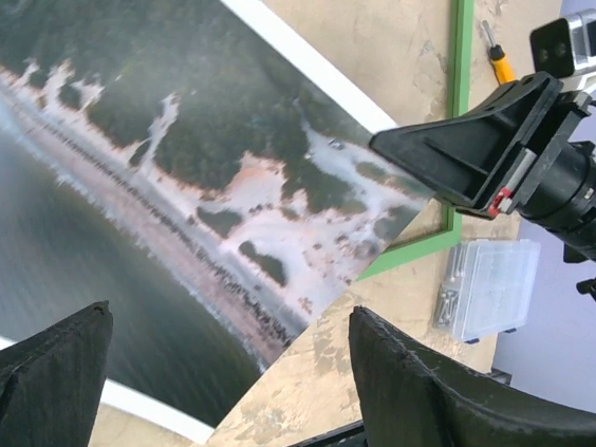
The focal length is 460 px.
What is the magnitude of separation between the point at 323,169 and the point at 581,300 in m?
0.644

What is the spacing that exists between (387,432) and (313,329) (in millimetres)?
378

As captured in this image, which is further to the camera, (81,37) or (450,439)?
(81,37)

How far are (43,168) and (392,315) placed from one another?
434 mm

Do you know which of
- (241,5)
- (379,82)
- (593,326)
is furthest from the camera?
(593,326)

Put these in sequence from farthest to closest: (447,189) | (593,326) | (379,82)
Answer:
(593,326), (379,82), (447,189)

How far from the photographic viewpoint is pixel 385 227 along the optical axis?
33.2 cm

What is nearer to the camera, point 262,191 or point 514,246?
point 262,191

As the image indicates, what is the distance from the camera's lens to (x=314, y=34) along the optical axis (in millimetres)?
420

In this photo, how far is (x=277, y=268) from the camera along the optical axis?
0.325 metres

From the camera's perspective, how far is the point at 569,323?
776mm

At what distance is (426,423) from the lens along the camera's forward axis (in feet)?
0.277

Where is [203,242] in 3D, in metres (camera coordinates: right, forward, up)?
(-0.066, 0.308, -0.013)

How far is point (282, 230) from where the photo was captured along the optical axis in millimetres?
321

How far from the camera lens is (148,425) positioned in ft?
1.186

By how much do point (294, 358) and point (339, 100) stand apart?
10.71 inches

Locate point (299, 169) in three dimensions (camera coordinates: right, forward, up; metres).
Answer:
(0.000, 0.315, 0.037)

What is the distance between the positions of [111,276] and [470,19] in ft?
1.642

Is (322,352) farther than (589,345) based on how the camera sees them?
No

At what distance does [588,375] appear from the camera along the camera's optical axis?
756 mm

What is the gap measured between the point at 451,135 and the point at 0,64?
0.287 meters

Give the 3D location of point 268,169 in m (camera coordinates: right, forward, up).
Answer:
(-0.020, 0.310, 0.037)

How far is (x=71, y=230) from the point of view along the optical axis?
0.279 m
